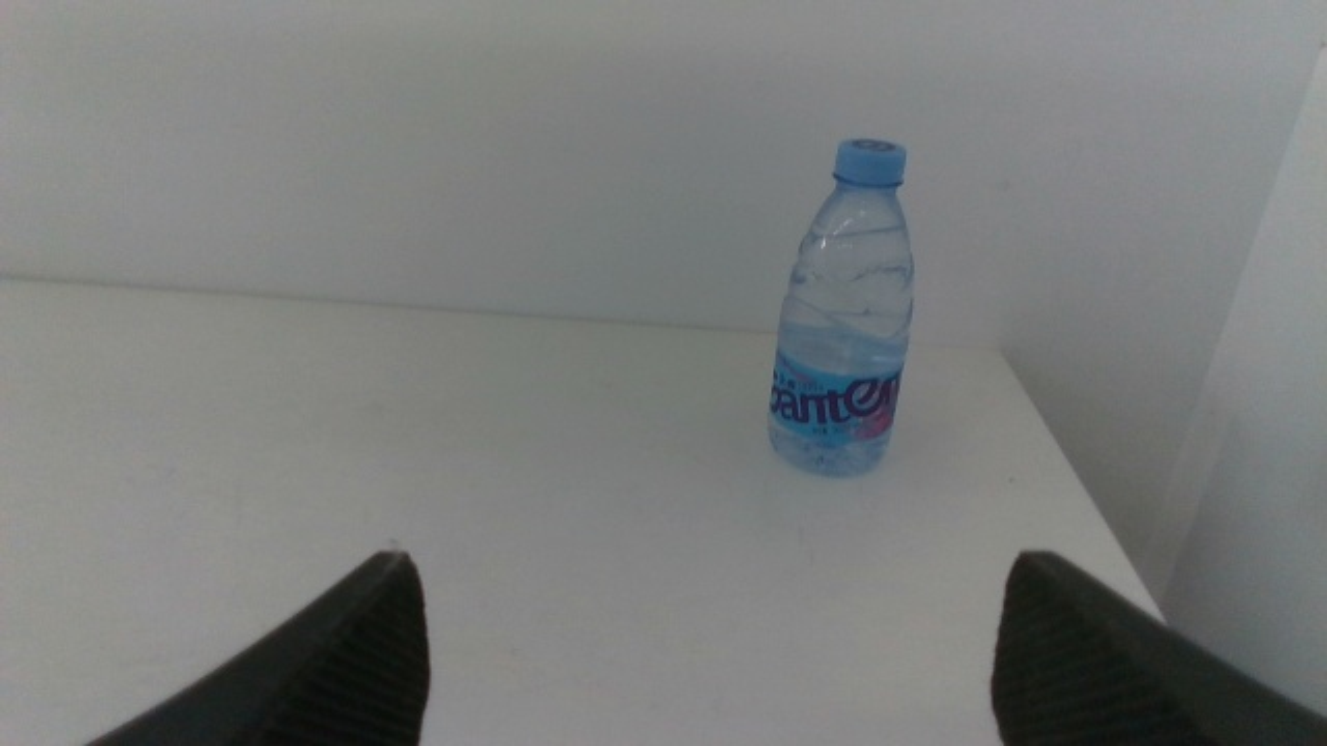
the bottle breadth (cm) ... 6
the bottle estimated length (cm) ... 17
